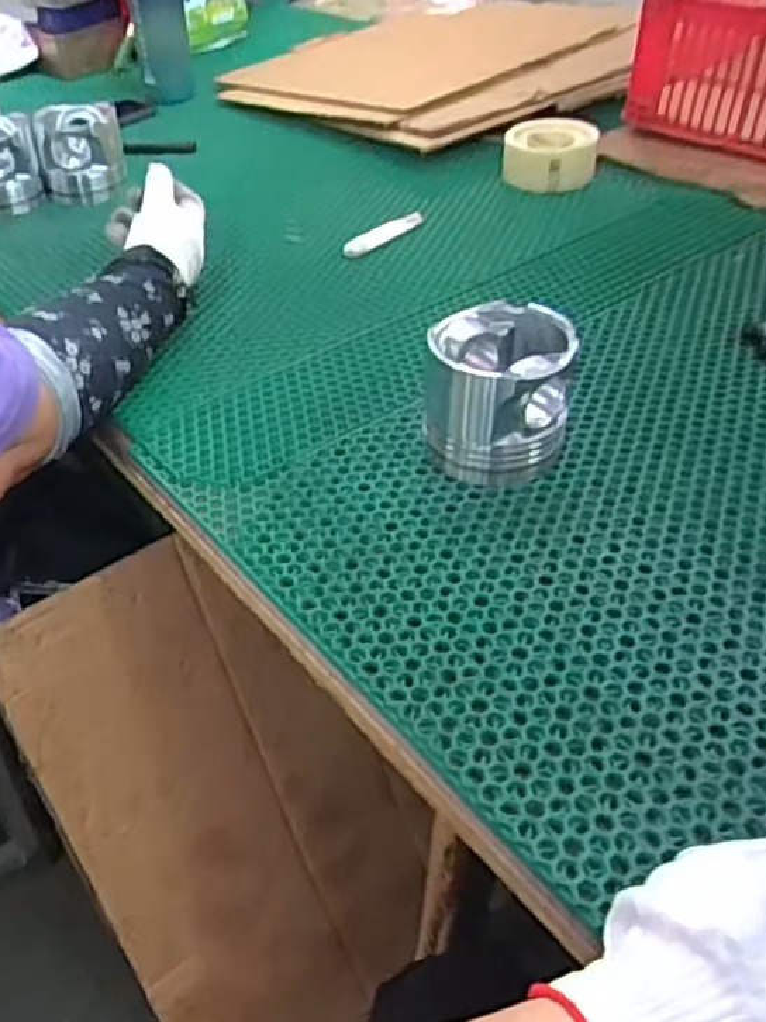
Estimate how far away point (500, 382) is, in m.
0.557
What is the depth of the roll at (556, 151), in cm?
93.2
